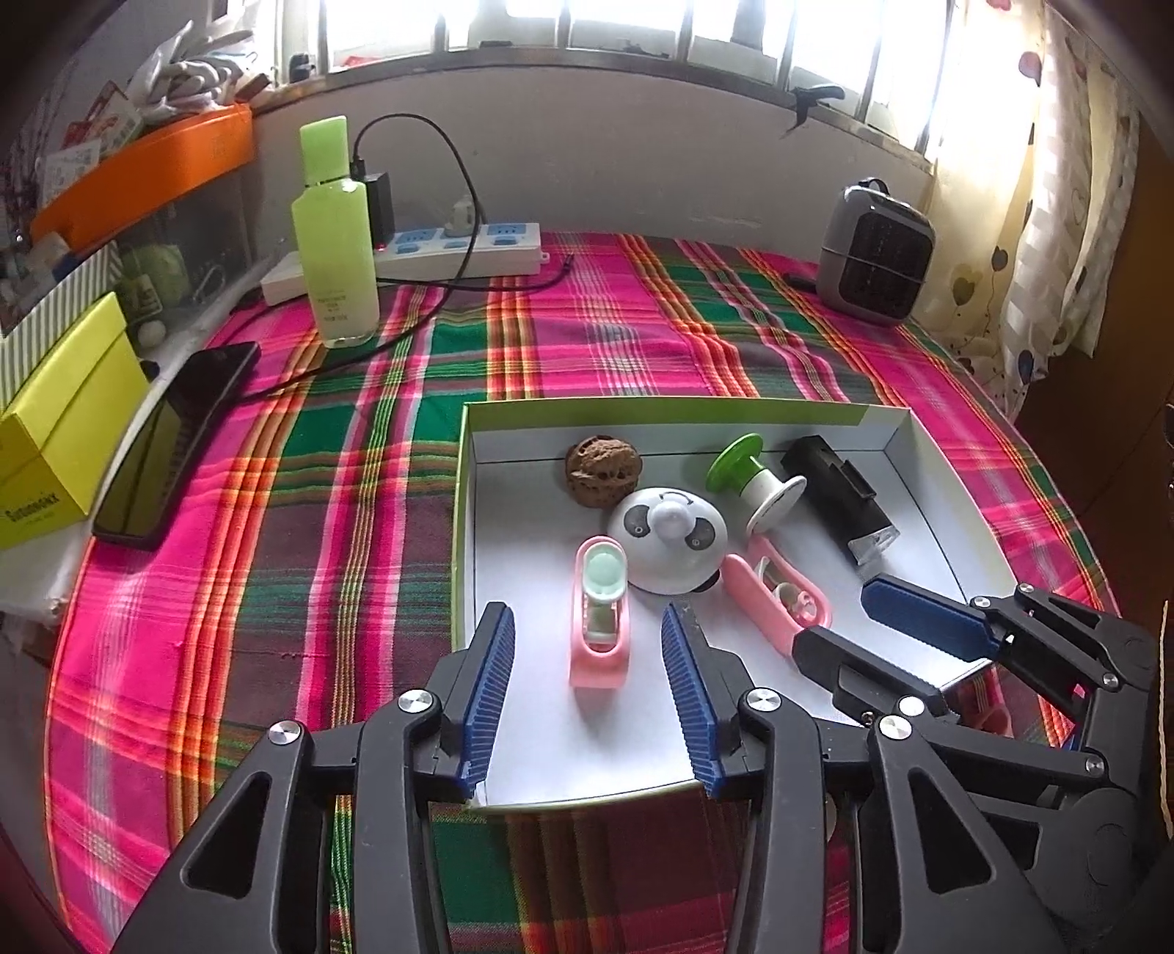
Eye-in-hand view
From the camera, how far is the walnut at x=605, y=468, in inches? ~6.8 inches.
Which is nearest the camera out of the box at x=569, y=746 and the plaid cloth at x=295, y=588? The box.
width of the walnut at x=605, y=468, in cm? ~3.0 centimetres.
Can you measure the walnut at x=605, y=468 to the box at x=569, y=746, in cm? ~10.1 centimetres.
